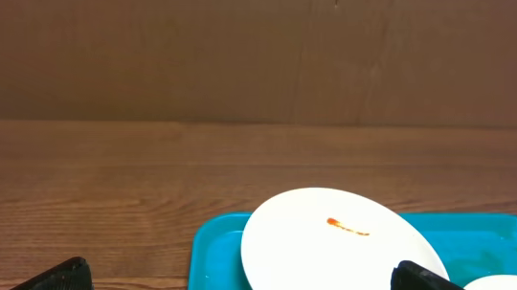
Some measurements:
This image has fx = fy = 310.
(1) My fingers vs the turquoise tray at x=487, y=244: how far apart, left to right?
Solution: Right 27.3 cm
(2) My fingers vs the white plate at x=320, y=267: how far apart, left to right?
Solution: Right 7.7 cm
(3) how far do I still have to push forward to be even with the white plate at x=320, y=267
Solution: About 15.6 cm
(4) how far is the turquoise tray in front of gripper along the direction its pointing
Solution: About 19.7 cm
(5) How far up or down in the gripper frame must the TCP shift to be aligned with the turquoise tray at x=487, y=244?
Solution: Down 15.7 cm
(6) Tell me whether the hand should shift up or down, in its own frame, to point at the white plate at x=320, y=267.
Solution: Down
